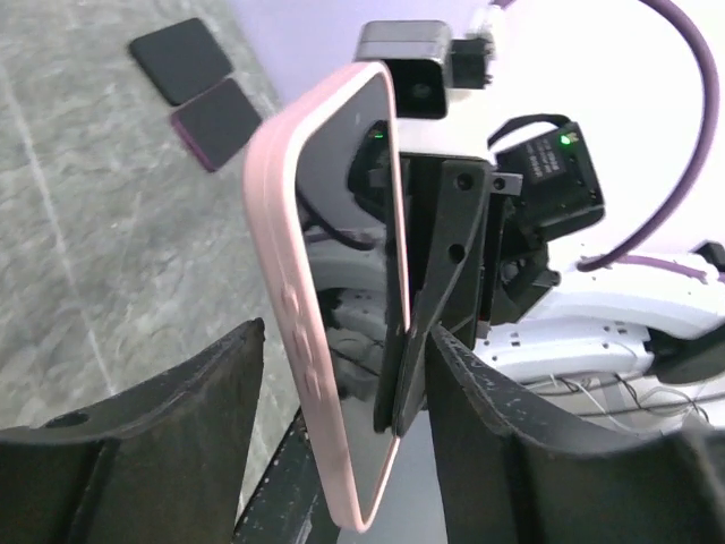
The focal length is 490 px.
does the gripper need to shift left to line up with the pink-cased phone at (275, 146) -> Yes.
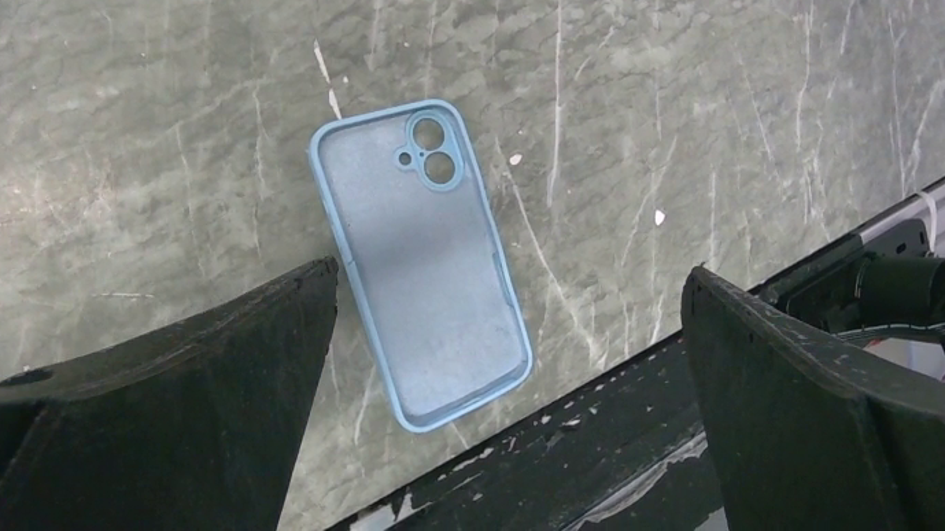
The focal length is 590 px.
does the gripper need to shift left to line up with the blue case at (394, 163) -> Yes.
